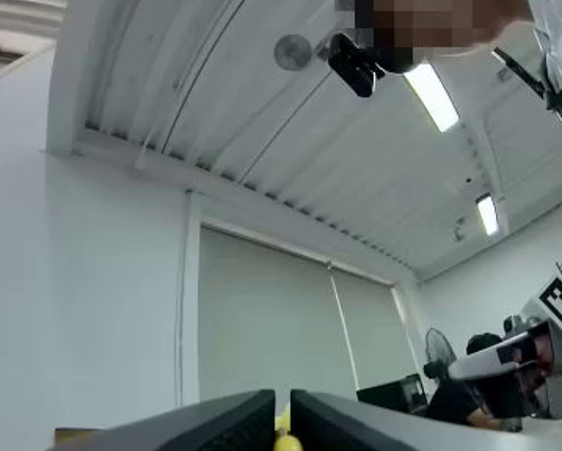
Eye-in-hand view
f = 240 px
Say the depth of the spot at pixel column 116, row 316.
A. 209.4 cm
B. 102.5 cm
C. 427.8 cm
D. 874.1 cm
B.
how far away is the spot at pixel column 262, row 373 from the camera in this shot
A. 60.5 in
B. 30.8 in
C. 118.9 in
A.
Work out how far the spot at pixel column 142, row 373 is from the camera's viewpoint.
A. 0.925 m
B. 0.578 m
A.
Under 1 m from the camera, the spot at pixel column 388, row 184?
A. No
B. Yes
A.
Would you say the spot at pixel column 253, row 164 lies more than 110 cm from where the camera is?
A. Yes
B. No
A.
